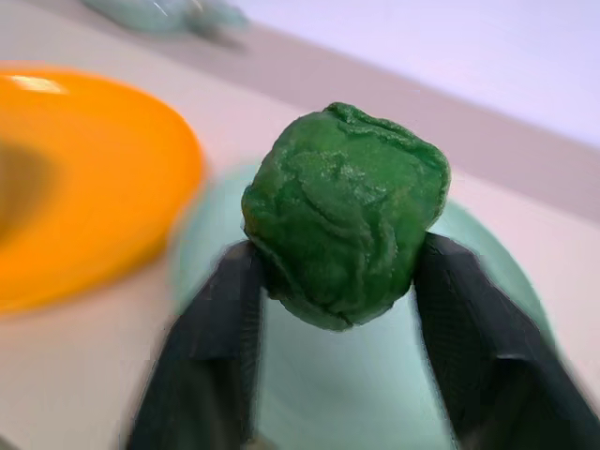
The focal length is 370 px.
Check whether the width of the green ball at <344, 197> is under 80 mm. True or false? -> true
